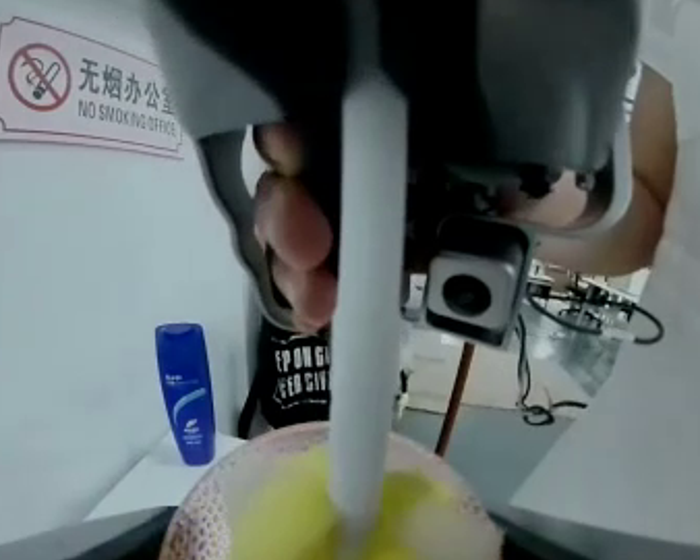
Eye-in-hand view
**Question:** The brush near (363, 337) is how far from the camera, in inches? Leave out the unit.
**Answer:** 2.0

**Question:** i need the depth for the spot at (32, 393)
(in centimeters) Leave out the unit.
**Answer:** 18.4

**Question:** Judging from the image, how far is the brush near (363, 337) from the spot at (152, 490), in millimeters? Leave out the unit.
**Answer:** 374

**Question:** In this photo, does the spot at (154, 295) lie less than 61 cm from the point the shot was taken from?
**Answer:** Yes.

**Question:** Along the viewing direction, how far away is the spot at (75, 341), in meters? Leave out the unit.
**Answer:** 0.237

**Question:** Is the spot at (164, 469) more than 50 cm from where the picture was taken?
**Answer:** No.

